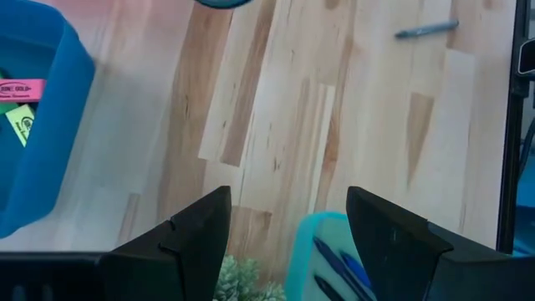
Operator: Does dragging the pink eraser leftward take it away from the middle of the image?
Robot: yes
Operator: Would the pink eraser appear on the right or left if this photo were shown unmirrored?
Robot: left
